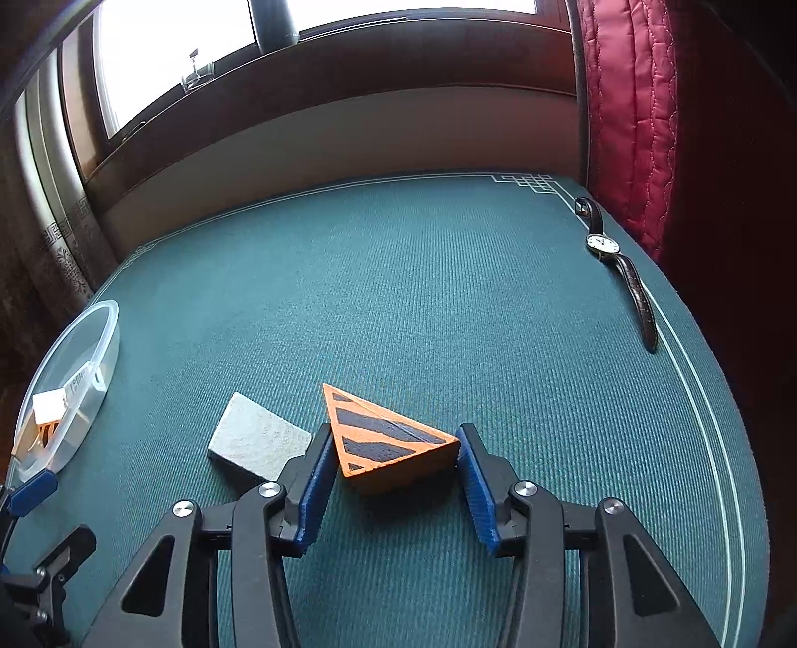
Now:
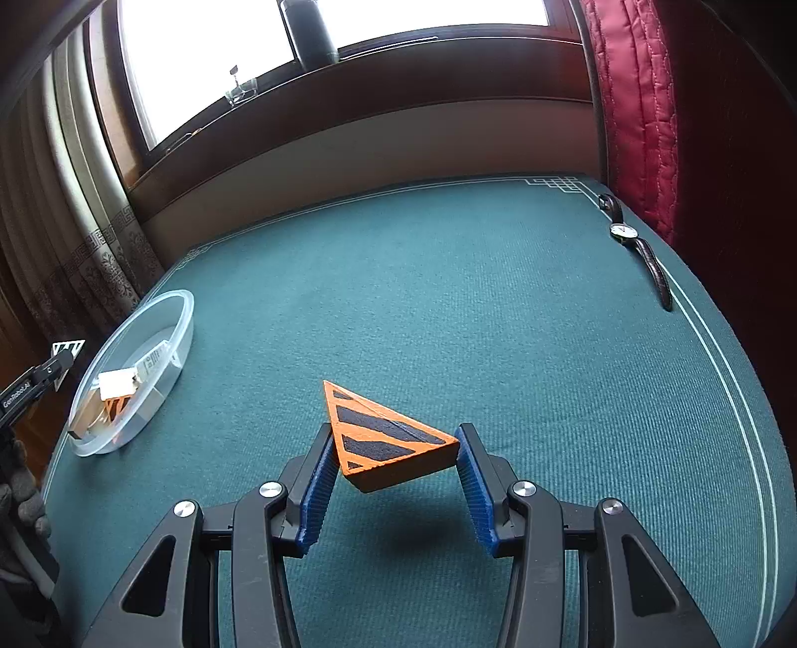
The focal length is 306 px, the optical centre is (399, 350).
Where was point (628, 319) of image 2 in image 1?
[603, 360]
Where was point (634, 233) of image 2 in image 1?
[615, 247]
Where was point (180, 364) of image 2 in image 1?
[103, 386]
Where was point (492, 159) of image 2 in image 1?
[459, 153]
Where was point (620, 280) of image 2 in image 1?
[597, 307]
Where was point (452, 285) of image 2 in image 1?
[385, 307]
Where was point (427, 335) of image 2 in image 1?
[346, 374]
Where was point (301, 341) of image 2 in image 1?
[213, 370]
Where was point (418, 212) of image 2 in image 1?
[365, 211]
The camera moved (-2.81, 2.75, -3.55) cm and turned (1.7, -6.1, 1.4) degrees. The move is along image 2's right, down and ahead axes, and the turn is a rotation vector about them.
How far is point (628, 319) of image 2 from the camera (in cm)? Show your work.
Same point in image 1: (603, 360)
Lens distortion: too large to triangulate
Depth by eye ≈ 16.3 cm
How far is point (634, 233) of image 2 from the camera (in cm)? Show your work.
Same point in image 1: (615, 247)
Lens distortion: too large to triangulate
Depth by eye ≈ 21.3 cm
